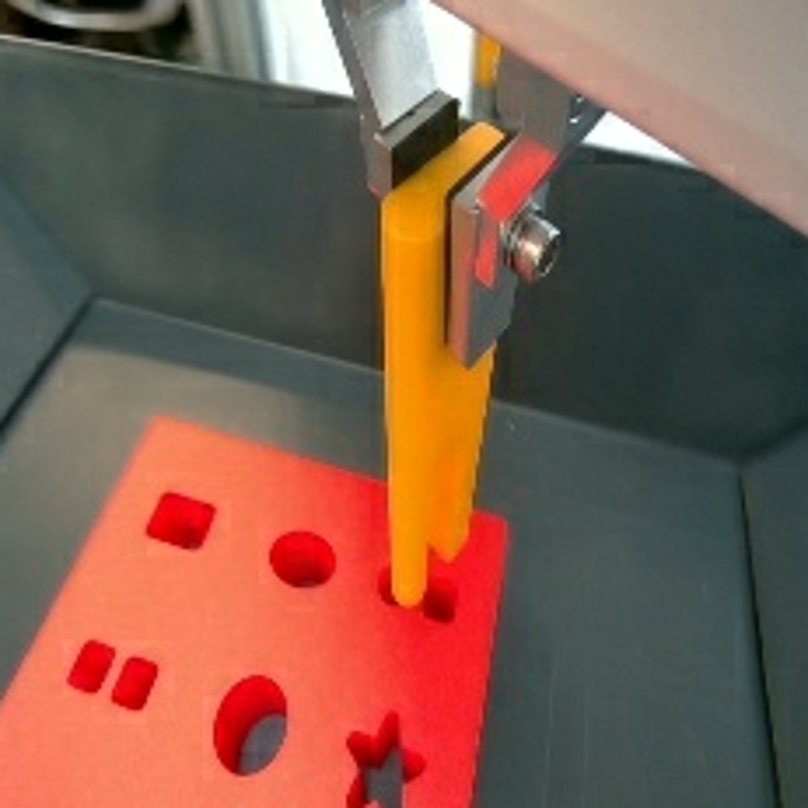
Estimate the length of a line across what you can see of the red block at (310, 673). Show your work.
Physical size ≈ 22.9 cm
Endpoints: (41, 636), (485, 698)
Size in pixels = √((485 - 41)² + (698 - 636)²) = 448 px
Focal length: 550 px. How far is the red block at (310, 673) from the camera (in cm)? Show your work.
Distance from the camera = focal length × physical size / size in pixels = 550 × 22.9 / 448 = 28.1 cm
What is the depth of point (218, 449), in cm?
33.8
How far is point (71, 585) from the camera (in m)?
0.293
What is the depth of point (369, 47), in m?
0.114
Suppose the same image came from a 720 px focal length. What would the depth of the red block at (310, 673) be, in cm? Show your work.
Distance from the camera = focal length × physical size / size in pixels = 720 × 22.9 / 448 = 36.8 cm
